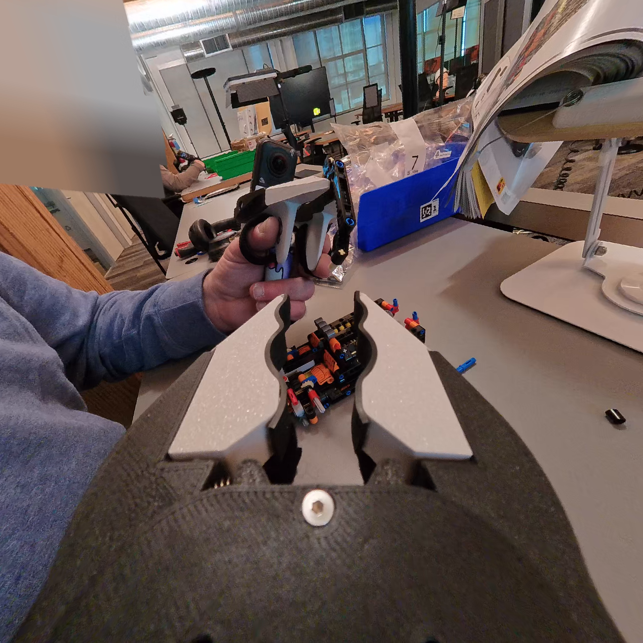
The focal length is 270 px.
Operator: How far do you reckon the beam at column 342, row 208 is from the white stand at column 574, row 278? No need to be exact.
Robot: 31 cm
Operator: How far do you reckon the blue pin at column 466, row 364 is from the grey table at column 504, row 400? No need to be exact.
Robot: 4 cm
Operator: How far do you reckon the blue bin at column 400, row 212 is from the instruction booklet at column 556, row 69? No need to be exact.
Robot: 27 cm
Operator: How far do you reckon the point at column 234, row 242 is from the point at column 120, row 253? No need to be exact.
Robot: 511 cm
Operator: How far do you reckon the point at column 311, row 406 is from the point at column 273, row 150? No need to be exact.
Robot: 27 cm
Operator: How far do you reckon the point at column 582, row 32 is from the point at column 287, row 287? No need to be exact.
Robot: 26 cm
